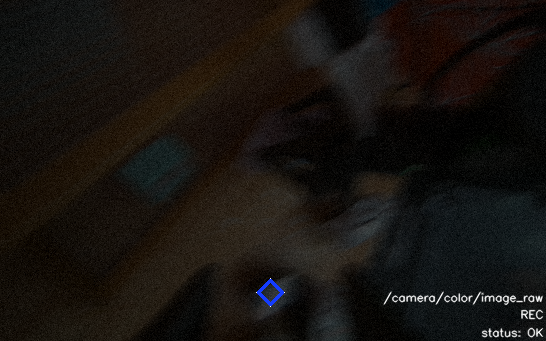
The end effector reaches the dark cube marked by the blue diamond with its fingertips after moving 6 mm to the left, 132 mm down and 70 mm forward.
